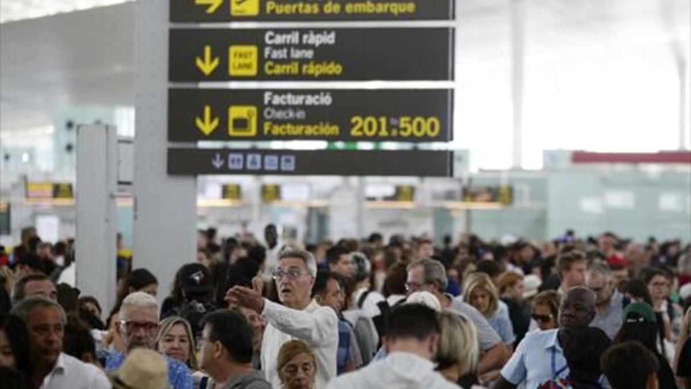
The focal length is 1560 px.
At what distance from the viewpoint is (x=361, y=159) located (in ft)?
42.7

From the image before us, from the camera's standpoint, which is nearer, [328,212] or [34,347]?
[34,347]

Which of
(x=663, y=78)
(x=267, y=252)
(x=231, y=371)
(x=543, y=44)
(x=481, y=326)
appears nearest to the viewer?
(x=231, y=371)

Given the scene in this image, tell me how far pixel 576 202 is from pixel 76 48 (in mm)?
17120

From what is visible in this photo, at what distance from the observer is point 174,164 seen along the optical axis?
13.3 meters

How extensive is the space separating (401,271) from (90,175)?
10.3 feet

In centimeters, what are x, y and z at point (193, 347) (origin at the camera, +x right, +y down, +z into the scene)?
(-79, 79, 806)

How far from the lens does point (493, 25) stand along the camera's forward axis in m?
36.4

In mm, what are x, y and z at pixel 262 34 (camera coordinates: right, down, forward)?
(-694, -1340, 13078)

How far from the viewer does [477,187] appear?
4316cm

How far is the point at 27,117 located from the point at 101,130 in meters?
36.2

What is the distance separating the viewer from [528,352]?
8.31 m

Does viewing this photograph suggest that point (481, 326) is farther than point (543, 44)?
No

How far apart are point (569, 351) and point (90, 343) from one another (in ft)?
7.48

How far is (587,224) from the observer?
42844mm

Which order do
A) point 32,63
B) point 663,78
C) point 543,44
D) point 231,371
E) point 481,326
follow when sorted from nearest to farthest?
point 231,371 → point 481,326 → point 32,63 → point 543,44 → point 663,78

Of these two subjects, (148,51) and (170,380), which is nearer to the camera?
(170,380)

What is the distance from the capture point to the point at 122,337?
26.9ft

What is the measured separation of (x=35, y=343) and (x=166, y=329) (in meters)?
1.09

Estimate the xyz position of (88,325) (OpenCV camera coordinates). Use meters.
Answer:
(-1.41, 0.72, 8.54)

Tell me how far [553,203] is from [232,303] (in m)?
35.9

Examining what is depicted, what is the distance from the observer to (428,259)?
10.1 m

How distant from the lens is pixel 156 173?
1331 cm
